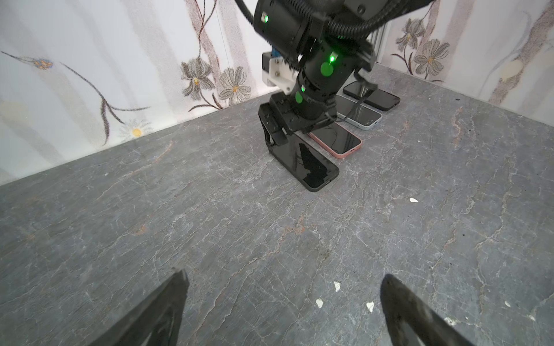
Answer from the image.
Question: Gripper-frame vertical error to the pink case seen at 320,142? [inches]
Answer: Down by 2.0 in

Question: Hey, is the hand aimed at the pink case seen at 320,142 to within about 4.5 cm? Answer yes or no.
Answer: No

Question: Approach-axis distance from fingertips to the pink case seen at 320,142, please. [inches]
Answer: Approximately 13.5 in

